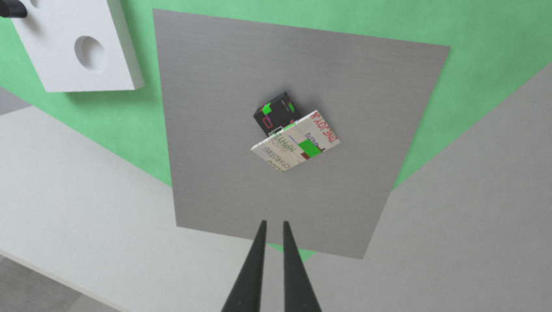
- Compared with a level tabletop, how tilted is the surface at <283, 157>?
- 29 degrees.
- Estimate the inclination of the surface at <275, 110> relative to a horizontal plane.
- 0 degrees.
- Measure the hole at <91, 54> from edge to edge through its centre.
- 51 mm.
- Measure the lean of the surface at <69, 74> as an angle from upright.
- 90 degrees.
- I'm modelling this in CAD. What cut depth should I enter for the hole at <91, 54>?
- 14 mm.
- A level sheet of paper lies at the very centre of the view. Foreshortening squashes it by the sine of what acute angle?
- 61 degrees.
